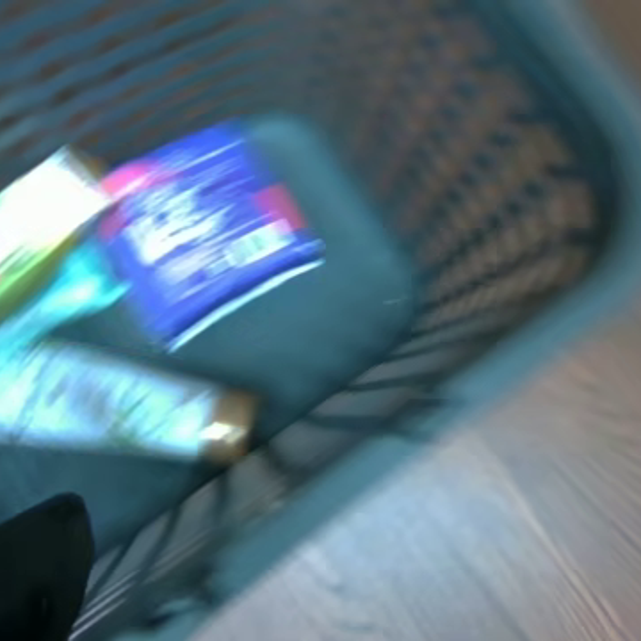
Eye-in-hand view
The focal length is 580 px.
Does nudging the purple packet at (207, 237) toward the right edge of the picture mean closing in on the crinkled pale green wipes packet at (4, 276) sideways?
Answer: No
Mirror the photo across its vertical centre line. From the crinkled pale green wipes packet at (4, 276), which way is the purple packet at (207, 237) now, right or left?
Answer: Left
